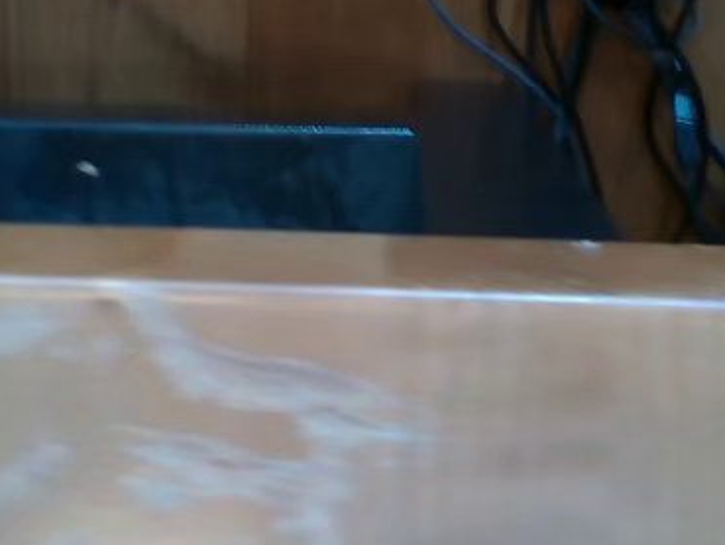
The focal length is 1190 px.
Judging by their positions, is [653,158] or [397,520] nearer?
[397,520]

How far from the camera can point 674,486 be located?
22.4 cm

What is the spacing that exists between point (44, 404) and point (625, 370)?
10.8 centimetres

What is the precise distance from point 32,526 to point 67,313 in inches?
1.69

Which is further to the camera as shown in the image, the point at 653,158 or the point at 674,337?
the point at 653,158

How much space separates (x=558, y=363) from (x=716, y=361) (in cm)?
2.8

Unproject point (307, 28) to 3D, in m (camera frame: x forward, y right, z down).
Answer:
(0.533, -0.025, -0.110)

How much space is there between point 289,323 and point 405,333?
21mm

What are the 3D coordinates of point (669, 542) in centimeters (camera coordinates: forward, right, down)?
(22.7, 5.7, 5.0)

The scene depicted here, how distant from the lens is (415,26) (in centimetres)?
53.2

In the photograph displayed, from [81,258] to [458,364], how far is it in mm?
74

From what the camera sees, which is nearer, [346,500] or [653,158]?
[346,500]

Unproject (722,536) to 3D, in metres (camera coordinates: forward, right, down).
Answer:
(0.226, 0.066, 0.048)

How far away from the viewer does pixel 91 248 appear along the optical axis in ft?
0.76

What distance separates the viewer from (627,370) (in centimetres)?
21.9

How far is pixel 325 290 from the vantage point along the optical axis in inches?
8.62

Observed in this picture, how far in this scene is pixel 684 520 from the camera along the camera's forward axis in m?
0.23

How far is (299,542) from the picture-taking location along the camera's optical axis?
0.755 ft

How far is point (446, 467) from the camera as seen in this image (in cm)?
22.5

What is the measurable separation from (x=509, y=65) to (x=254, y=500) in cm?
34.6

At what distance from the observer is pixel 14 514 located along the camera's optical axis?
0.759 feet
